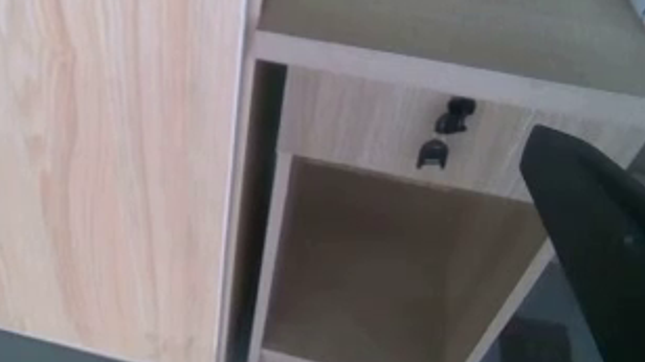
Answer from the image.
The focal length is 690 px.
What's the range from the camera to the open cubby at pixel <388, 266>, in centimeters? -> 110.8 cm
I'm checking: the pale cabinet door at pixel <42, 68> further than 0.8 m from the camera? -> no
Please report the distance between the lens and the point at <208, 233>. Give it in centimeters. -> 73.4 cm
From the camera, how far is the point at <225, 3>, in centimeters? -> 52.7 cm
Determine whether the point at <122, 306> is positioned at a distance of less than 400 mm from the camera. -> no
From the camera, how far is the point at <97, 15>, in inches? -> 21.3 in
